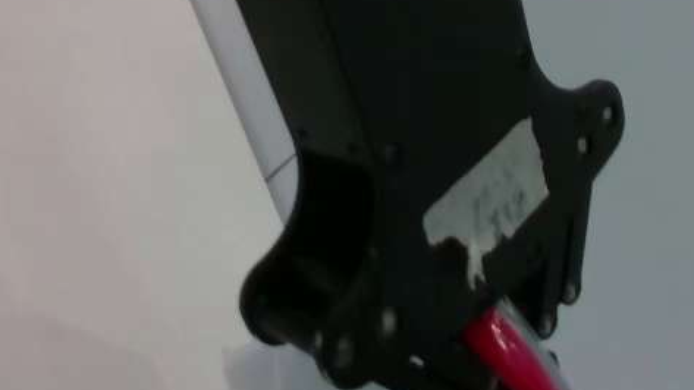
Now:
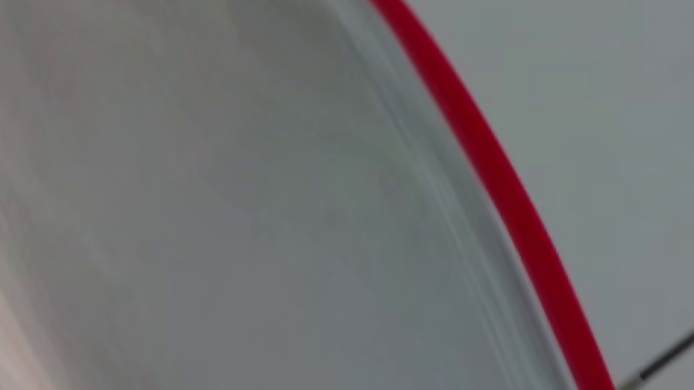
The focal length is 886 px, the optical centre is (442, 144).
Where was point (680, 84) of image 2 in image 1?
out of view
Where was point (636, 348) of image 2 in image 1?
out of view
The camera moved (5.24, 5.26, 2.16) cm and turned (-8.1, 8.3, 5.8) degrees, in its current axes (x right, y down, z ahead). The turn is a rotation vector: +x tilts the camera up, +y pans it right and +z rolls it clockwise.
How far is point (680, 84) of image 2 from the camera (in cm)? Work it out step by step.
Match in image 1: out of view, so can't triangulate
Depth by eye ≈ 32.1 cm
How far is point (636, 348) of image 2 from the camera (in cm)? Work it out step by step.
Match in image 1: out of view, so can't triangulate
Depth by eye ≈ 31.8 cm
